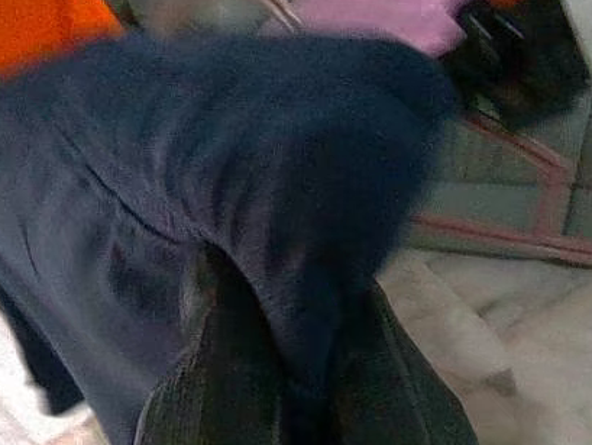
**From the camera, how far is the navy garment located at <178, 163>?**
83 millimetres.

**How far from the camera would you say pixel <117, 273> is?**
124 millimetres.

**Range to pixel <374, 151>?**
64 millimetres.

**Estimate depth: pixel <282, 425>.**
60 millimetres.

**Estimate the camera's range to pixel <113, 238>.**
121 millimetres.

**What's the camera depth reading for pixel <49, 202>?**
142 millimetres.

